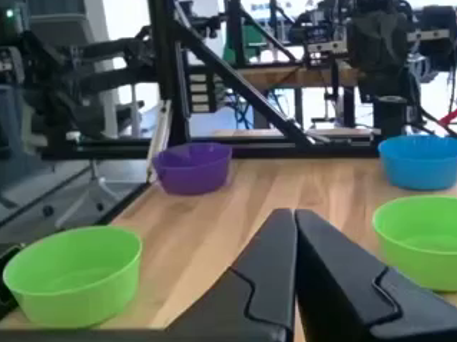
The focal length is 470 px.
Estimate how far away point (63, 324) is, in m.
0.383
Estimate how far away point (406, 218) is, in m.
0.481
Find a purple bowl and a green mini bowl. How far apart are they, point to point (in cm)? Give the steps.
Purple bowl: at (182, 176), depth: about 65.3 cm
Green mini bowl: at (70, 276), depth: about 45.9 cm
Gap across the image: about 11.9 cm
Depth gap = 65.3 - 45.9 = 19.4 cm
Distance = sqrt(gap across the image^2 + depth gap^2) = sqrt(11.9^2 + 19.4^2) = 22.8 cm
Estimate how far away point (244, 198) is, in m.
0.639
